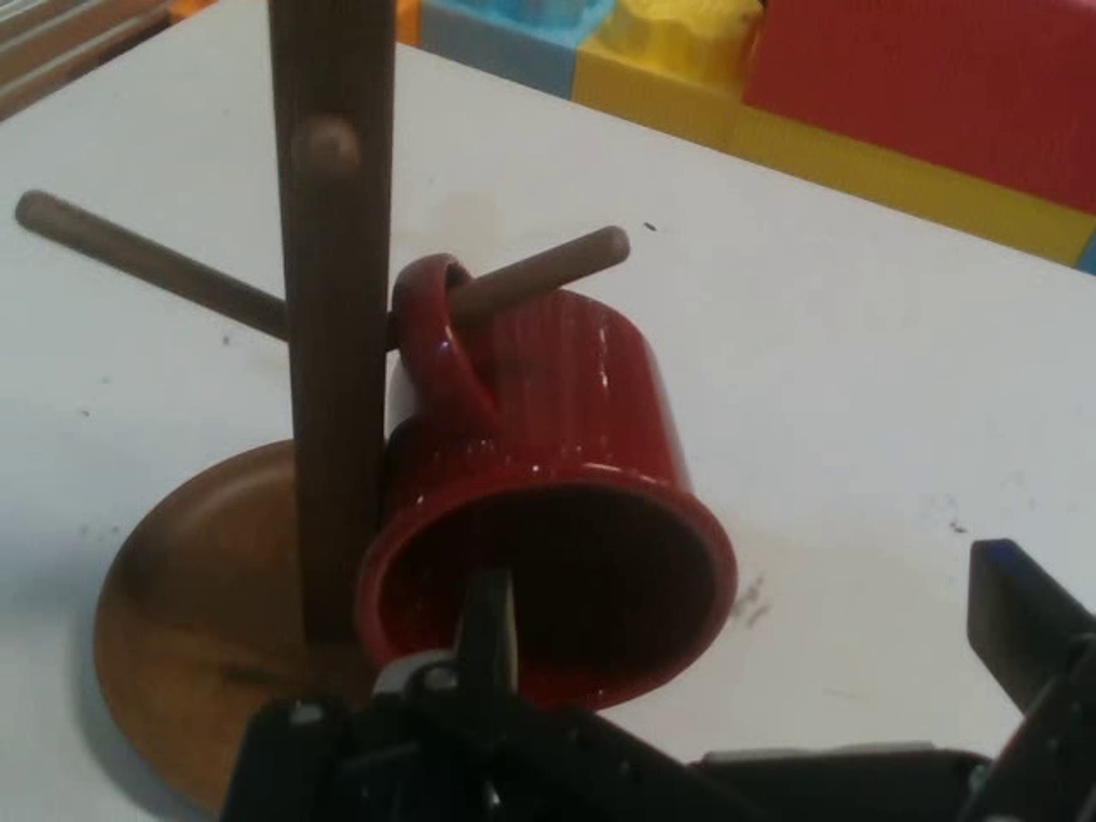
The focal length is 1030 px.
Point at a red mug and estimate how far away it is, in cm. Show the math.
Position in the image: (535, 463)
Opposite edges: (386, 467), (702, 505)
Apparent span = √((702 − 386)² + (505 − 467)²) = 318 px
Real span ≈ 8.3 cm
Distance from the camera = focal length × real span ÷ apparent span = 1030 × 8.3 ÷ 318 = 26.9 cm
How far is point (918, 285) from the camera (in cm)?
54.8
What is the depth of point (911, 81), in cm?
78.9
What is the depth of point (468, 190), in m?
0.55
